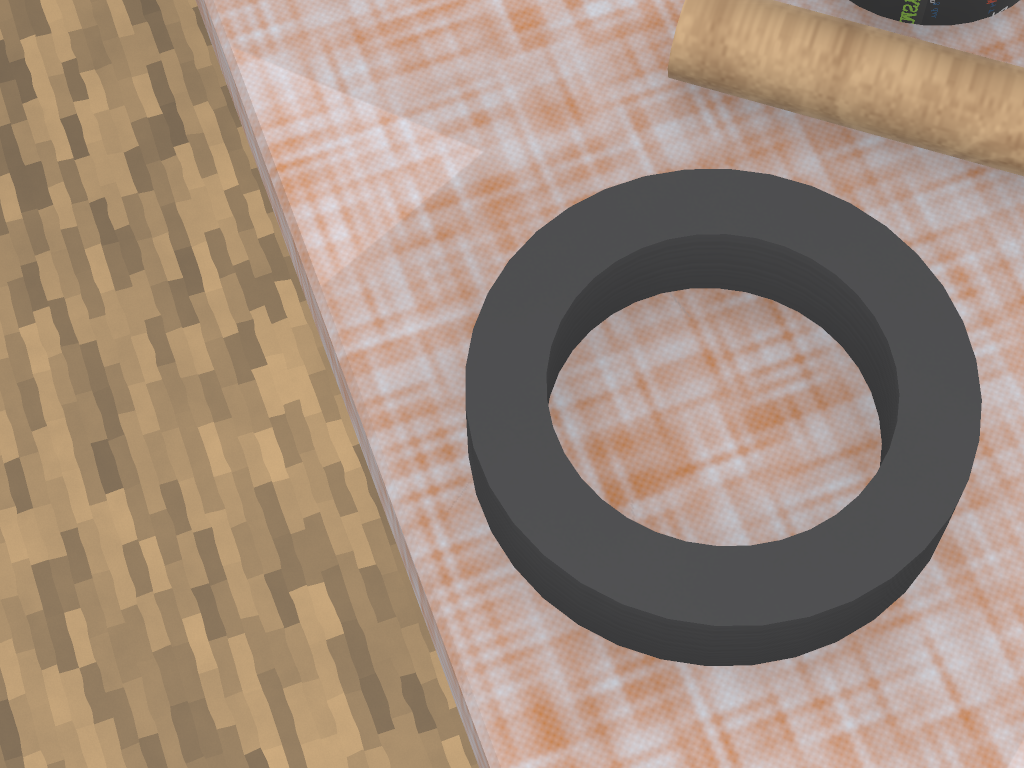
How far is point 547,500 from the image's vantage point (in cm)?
41.8

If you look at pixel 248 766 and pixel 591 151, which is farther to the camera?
pixel 248 766

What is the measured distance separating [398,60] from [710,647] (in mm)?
175

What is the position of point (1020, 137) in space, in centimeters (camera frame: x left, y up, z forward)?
(-11.8, 5.7, 46.5)

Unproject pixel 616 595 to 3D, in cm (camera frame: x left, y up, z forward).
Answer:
(-2.1, -4.3, 40.8)

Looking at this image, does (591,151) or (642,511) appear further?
(591,151)

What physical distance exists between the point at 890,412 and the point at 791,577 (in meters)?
0.052

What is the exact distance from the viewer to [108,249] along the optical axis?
4.208 ft

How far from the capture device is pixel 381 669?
1.150 m

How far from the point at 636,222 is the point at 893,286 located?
0.059m

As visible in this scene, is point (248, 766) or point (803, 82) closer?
point (803, 82)

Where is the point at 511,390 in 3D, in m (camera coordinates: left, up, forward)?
(0.000, -0.001, 0.430)

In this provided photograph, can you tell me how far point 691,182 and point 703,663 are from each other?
109 mm

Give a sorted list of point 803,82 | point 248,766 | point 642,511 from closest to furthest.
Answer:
point 642,511 → point 803,82 → point 248,766

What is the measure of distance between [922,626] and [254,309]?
0.874 metres

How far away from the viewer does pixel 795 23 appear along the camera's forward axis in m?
0.474

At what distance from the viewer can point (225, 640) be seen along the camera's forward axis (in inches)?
45.62

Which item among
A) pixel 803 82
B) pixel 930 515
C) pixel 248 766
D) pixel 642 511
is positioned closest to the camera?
pixel 930 515

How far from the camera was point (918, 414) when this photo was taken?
1.401 ft

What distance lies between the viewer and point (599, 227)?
44.9cm

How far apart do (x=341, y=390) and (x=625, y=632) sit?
0.342ft

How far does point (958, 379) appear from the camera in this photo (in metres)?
0.431

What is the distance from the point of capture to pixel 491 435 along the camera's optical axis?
0.425 m
